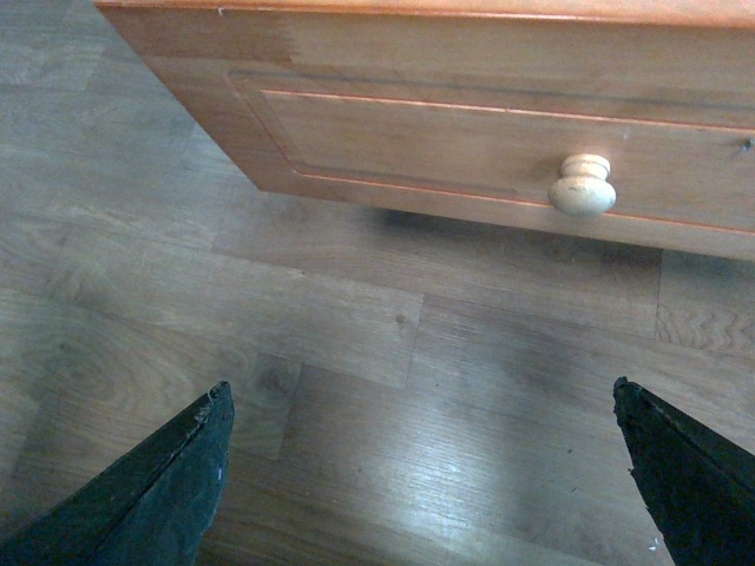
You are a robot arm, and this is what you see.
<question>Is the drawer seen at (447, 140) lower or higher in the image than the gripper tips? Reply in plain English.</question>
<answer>The drawer seen at (447, 140) is higher in the image.</answer>
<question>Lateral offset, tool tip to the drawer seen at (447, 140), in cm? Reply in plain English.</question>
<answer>To line the gripper up with the drawer seen at (447, 140), it needs to move 2.0 cm right.</answer>
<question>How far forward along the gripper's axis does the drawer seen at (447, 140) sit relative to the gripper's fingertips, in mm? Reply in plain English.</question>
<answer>The gripper's remaining advance to be level with the drawer seen at (447, 140) is 124 mm.</answer>
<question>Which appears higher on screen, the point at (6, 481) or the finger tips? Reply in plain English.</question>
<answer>The finger tips are higher in the image.</answer>
